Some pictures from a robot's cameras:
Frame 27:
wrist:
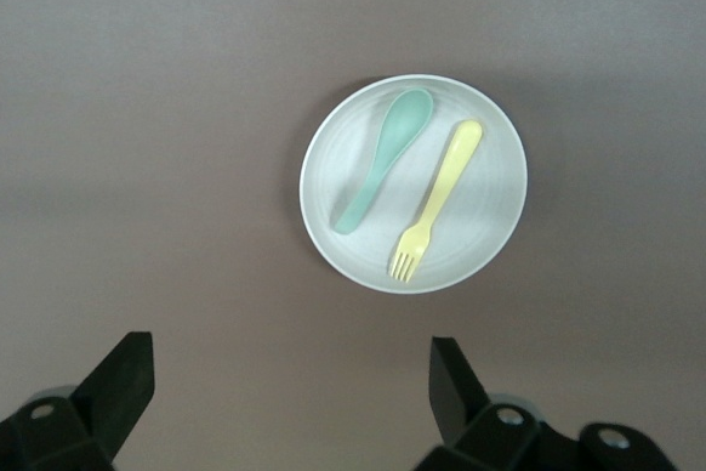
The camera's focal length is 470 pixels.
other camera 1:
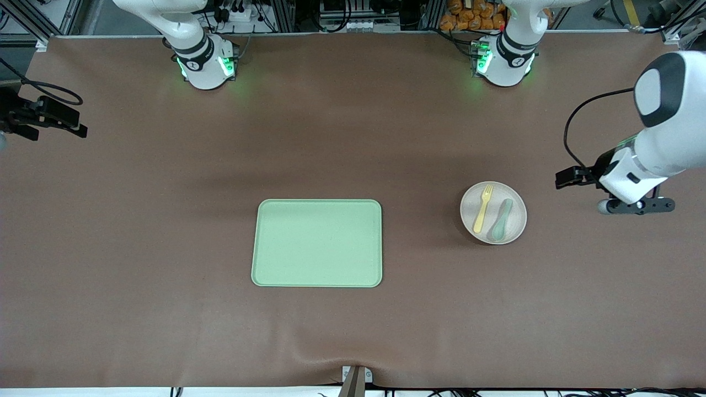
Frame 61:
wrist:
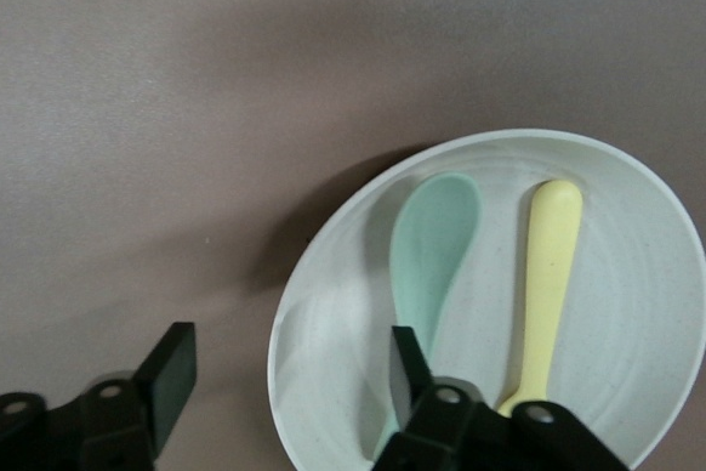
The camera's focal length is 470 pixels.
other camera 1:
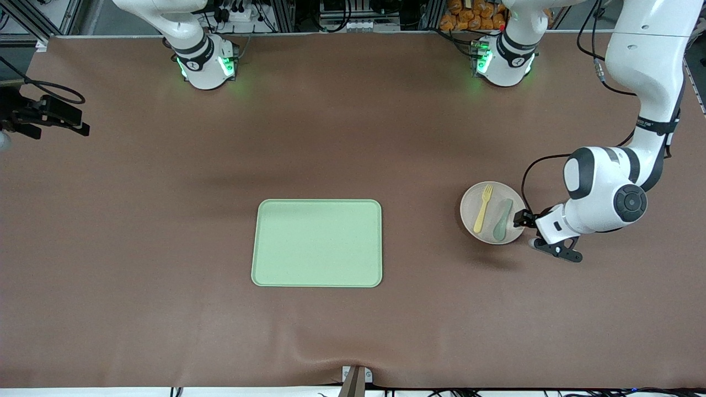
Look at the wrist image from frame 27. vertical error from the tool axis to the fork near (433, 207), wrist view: 2 cm up
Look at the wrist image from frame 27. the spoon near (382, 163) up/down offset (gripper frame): 6 cm up
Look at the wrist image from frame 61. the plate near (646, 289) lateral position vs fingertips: 16 cm right
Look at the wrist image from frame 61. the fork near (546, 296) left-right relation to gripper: right
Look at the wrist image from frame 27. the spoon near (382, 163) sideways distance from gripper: 6 cm right
